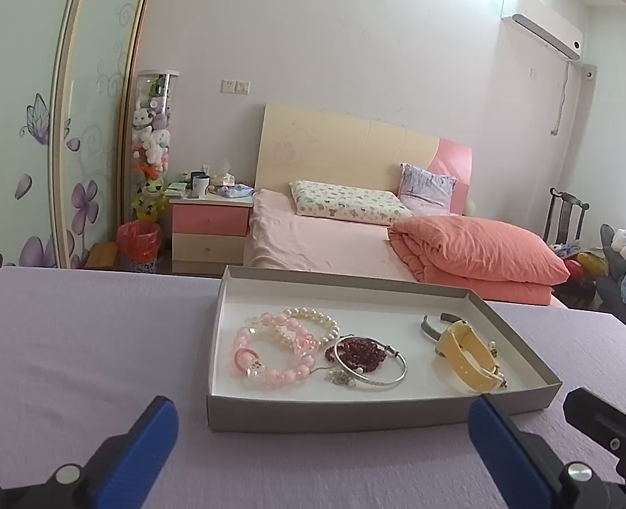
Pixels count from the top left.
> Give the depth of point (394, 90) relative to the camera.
2.15 metres
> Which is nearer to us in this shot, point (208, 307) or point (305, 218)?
point (208, 307)
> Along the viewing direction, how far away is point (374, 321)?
0.39 metres
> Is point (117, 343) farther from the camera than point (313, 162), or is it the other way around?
point (313, 162)
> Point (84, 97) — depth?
1.28 metres
